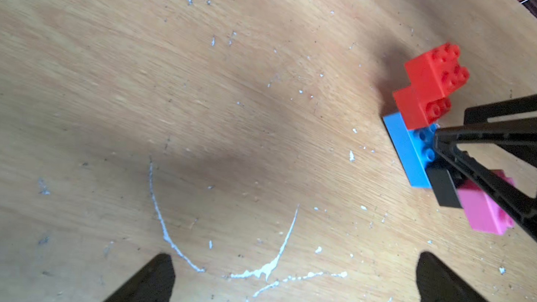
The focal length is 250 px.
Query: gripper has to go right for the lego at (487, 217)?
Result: yes
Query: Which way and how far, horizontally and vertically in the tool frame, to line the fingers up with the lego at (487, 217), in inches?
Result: right 5.7 in, then down 2.0 in
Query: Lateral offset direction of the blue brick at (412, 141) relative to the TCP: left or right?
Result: right
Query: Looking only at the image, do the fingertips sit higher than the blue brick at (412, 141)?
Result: no
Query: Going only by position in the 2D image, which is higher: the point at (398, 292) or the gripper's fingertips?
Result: the gripper's fingertips
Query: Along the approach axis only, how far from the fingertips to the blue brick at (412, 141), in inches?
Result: 4.5 in
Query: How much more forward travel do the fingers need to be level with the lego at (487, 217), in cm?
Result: 7.0 cm
